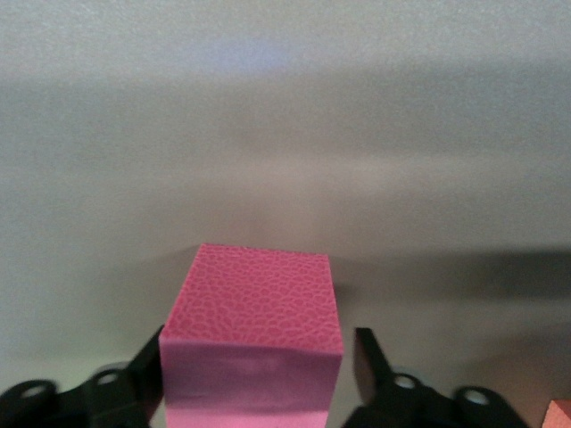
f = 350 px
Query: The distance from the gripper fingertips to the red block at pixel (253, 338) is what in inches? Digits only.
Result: 2.2
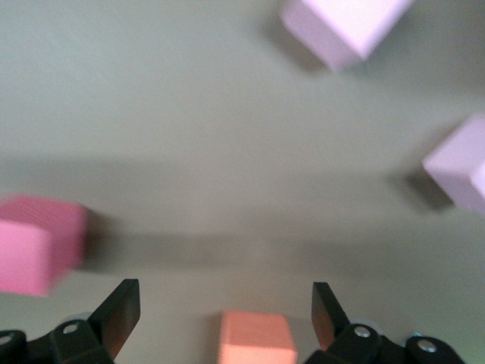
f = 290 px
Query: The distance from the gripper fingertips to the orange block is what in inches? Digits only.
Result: 4.9
